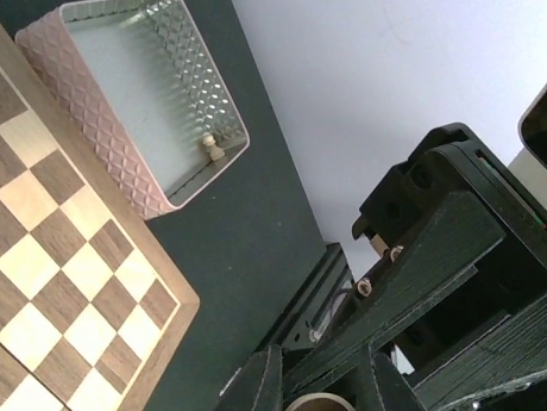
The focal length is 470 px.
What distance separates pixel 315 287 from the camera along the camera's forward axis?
0.676 meters

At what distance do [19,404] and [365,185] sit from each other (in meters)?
0.577

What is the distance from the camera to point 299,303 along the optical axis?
0.622 meters

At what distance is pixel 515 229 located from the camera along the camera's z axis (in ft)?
0.401

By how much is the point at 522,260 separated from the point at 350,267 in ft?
2.298

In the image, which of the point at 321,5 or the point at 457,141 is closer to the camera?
the point at 457,141

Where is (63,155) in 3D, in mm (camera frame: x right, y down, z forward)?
(-146, -35, 341)

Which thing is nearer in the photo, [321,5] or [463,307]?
[463,307]

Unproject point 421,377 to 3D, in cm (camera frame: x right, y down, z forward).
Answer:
(3.4, 3.9, 10.2)

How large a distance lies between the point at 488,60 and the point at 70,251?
0.575 m

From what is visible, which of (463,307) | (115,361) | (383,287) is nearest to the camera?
(383,287)

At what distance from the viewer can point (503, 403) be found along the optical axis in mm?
140

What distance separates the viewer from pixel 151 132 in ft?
1.511

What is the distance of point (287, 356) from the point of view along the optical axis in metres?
0.534

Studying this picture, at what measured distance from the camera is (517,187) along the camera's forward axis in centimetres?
13.8

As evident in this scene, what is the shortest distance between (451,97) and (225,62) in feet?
1.060

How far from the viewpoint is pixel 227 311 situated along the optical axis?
495mm

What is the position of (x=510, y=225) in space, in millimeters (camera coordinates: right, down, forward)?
(66, 6, 123)

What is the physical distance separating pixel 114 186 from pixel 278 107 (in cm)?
43.1

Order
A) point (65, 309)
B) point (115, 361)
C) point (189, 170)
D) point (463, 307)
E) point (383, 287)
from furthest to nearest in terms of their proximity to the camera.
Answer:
point (189, 170), point (115, 361), point (65, 309), point (463, 307), point (383, 287)

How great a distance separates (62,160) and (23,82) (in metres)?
0.056

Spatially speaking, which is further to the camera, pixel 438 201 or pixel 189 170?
pixel 189 170

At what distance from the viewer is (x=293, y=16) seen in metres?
0.704
